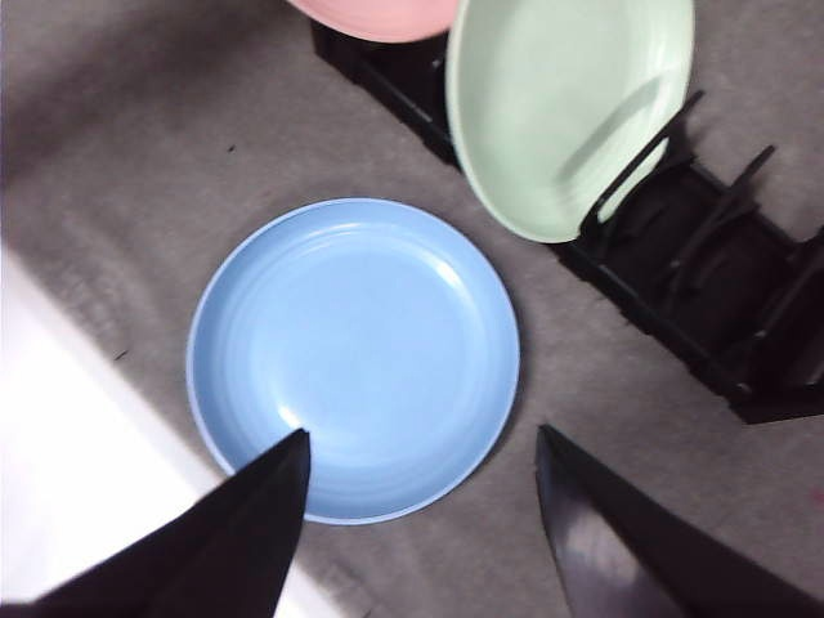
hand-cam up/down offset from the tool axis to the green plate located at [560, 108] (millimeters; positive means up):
56
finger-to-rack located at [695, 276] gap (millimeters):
327
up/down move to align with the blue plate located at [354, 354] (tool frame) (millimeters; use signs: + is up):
-91
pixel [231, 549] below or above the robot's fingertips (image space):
below
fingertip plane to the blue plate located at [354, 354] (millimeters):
233
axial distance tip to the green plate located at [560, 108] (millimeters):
292
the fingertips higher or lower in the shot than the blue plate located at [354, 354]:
lower
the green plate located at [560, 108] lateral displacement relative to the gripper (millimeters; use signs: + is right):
89
